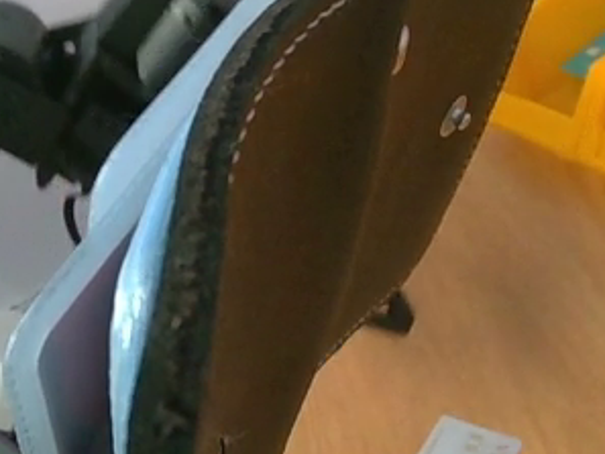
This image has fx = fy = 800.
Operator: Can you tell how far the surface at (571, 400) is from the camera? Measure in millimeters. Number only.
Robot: 490
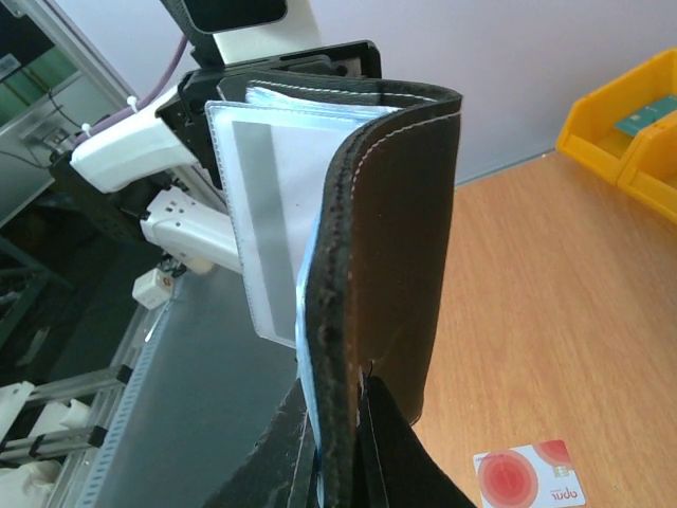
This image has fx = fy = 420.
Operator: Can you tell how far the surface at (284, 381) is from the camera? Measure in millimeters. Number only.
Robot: 587
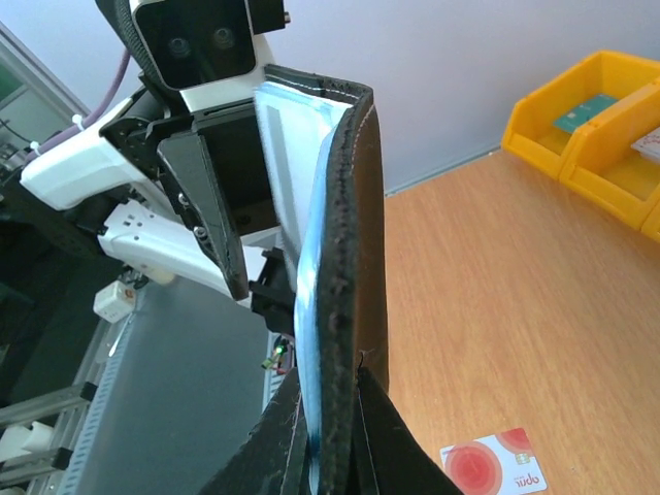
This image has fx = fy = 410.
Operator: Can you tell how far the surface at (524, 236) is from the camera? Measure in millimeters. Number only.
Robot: 524
